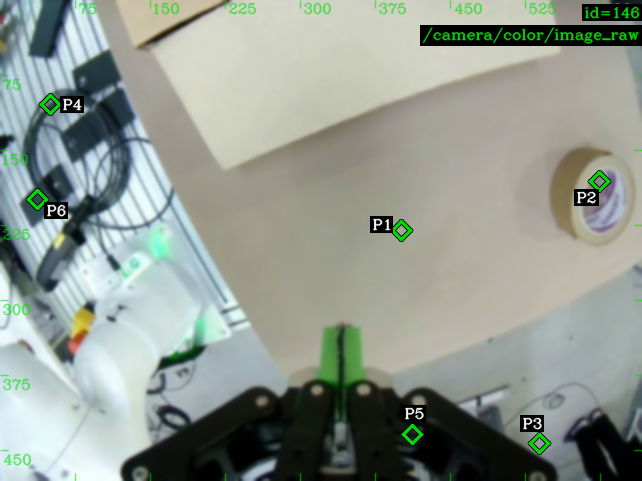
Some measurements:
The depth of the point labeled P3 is 1881 mm.
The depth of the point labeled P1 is 393 mm.
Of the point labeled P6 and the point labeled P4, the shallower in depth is the point labeled P4.
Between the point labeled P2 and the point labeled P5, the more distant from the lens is the point labeled P2.
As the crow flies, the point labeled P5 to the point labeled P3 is 2647 mm.
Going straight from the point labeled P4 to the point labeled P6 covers 191 mm.
